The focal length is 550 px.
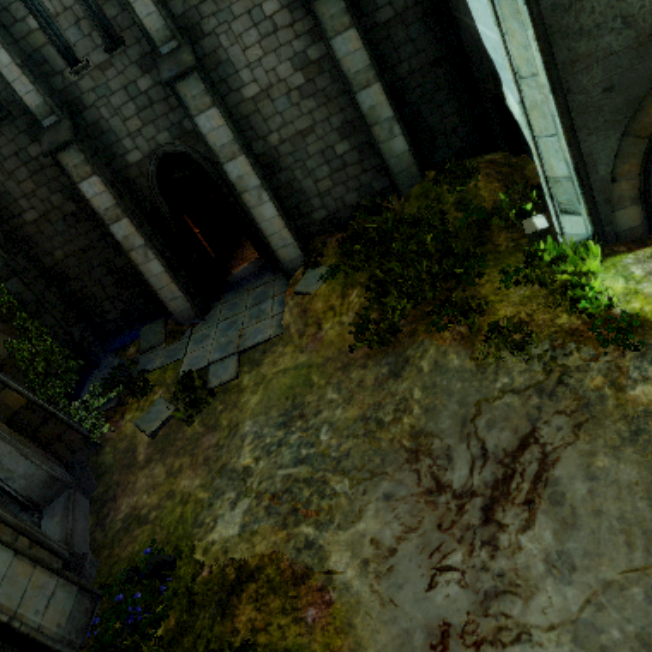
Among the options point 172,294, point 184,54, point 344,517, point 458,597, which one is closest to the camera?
point 458,597

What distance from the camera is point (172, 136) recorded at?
12275mm

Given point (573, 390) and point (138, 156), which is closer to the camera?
point (573, 390)

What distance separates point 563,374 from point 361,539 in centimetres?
340

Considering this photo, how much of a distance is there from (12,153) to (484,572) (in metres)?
13.0

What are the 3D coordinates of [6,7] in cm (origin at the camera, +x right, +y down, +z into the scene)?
(-657, -654, 1072)

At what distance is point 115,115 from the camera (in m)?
12.0

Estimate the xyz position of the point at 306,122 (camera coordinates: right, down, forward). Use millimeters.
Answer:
(-450, -4608, 12099)

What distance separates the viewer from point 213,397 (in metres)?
11.6

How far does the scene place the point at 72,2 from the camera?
10696mm

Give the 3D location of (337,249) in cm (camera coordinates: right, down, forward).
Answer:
(25, -179, 1263)

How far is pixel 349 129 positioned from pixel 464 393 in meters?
6.98

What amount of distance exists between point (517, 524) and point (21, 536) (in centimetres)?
761

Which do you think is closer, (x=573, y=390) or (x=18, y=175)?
(x=573, y=390)

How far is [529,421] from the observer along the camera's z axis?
7293 mm

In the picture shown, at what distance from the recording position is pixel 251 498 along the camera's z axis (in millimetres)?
8758

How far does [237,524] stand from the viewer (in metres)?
8.51

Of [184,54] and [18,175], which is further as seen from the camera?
[18,175]

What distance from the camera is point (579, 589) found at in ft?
18.8

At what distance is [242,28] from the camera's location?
1104cm

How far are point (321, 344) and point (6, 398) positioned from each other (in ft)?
20.7

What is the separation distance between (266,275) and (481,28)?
7.65 metres

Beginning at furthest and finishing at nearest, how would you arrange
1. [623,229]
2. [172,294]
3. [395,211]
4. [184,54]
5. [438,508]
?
[172,294]
[395,211]
[184,54]
[623,229]
[438,508]
